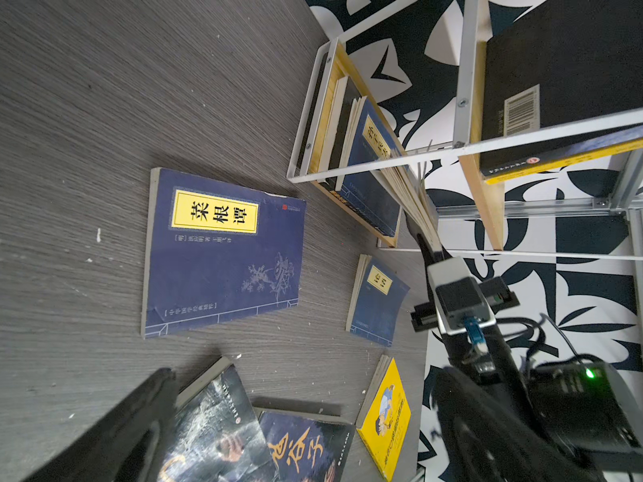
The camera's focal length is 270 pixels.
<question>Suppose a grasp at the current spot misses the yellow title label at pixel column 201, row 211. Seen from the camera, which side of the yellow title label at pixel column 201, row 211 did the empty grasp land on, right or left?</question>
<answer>right</answer>
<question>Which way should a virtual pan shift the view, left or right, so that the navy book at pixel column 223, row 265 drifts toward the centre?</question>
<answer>left</answer>
